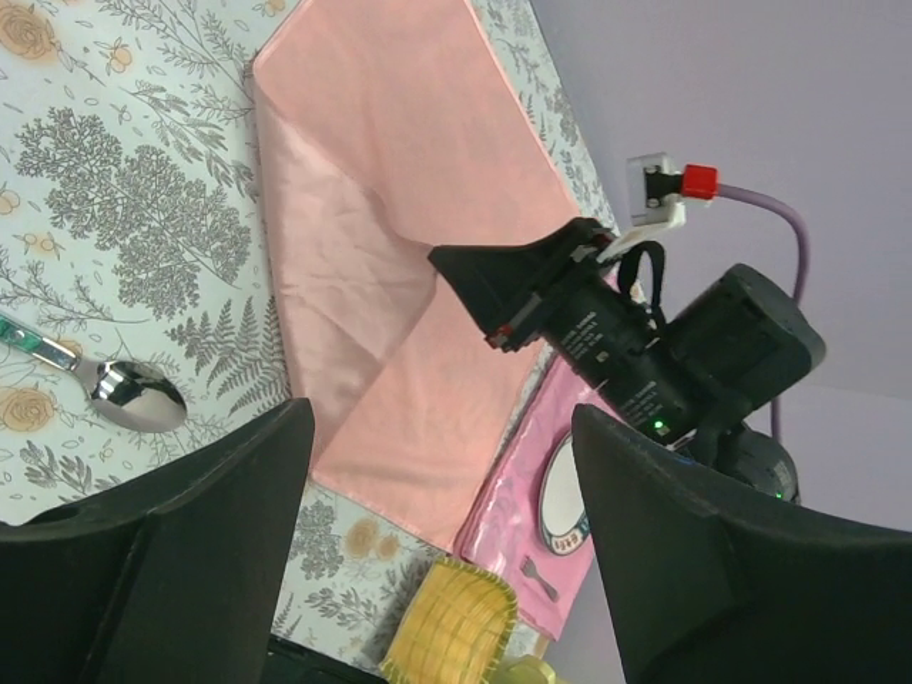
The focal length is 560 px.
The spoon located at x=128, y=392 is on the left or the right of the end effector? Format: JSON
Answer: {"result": "left"}
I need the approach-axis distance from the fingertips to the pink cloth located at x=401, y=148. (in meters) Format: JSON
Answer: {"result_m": 0.405}
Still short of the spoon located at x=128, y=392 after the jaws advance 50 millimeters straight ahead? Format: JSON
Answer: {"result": true}
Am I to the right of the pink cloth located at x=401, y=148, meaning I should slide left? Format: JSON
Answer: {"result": true}
